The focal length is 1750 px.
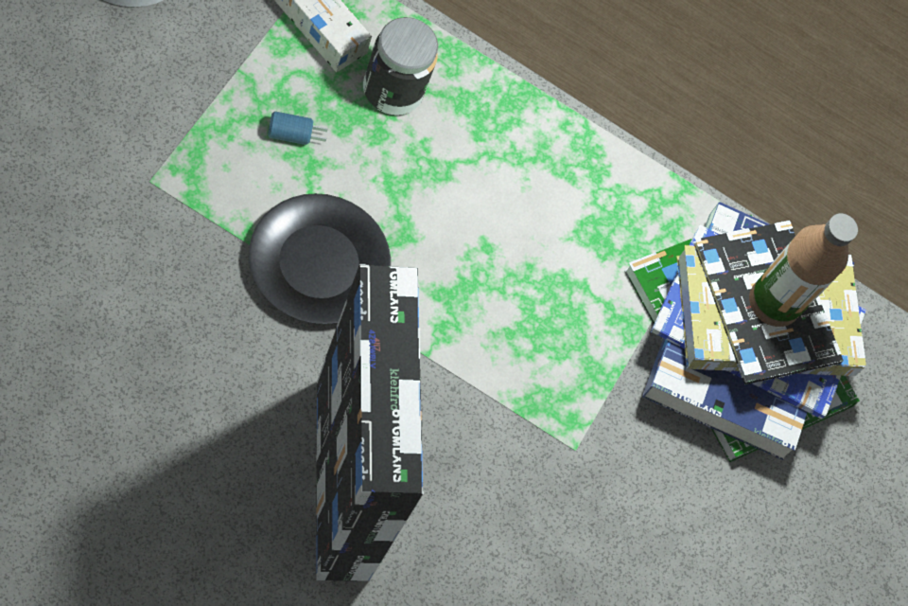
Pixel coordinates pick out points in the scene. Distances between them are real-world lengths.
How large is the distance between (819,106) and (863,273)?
1.102ft

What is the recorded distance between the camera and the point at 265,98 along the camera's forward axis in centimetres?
199.5

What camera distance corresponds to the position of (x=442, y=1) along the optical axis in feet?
10.326

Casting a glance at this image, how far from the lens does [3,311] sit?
1833 mm

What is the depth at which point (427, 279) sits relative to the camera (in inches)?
76.58

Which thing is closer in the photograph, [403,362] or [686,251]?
[403,362]

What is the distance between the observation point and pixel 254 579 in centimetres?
177.5

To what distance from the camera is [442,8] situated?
10.305 ft

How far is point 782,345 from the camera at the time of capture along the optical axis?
1.882m

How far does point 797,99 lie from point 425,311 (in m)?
1.498

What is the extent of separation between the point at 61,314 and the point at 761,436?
75.8cm

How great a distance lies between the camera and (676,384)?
189.4cm

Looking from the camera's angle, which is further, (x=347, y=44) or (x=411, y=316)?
(x=347, y=44)

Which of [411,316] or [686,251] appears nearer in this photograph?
[411,316]

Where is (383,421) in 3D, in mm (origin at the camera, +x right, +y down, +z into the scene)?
(-62, 105, 1545)

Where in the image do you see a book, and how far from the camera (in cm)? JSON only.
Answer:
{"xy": [742, 327], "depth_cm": 188.1}

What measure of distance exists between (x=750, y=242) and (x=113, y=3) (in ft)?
2.523

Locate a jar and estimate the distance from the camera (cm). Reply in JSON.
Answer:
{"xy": [401, 65], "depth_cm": 192.5}

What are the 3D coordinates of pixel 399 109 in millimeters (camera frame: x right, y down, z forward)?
(-62, -221, 2002)
